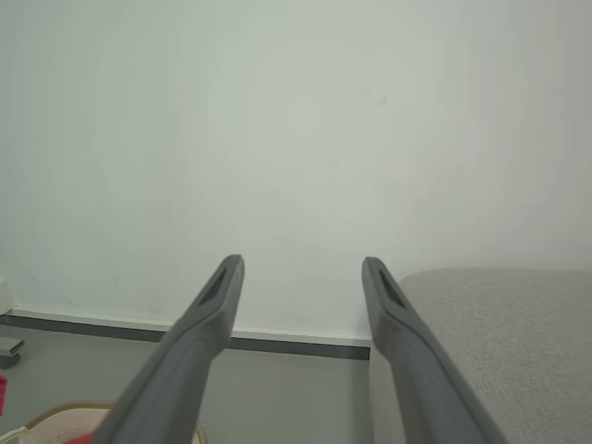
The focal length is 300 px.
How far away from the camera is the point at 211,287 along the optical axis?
0.296 ft

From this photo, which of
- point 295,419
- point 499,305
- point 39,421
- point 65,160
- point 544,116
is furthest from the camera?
point 65,160

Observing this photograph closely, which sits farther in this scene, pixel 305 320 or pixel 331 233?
pixel 305 320

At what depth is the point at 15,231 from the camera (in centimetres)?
75.1

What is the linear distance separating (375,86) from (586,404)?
509 millimetres

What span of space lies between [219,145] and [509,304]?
54.7cm

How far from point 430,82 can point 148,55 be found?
1.654 feet

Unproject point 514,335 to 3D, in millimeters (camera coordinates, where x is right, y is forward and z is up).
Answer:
(242, 310, -125)

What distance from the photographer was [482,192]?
56.0 cm

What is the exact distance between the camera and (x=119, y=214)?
691mm

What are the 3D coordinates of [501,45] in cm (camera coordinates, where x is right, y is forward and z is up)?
(33.2, 48.4, 28.6)

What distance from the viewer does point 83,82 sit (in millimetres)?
605

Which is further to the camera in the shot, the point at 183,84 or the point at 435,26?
the point at 183,84

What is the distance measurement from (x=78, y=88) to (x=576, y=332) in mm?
881

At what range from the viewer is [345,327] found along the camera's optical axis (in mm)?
712

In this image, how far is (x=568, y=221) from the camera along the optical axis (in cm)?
55.0

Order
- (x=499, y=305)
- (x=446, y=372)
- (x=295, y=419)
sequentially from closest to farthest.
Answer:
1. (x=446, y=372)
2. (x=499, y=305)
3. (x=295, y=419)

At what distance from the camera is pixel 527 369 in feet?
0.880

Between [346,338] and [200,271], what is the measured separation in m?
0.387

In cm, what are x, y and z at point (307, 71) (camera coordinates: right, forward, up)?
(2.0, 54.2, 26.0)

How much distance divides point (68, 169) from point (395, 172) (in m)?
0.692

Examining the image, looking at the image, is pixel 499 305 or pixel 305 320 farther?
pixel 305 320

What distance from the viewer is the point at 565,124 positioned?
0.501m
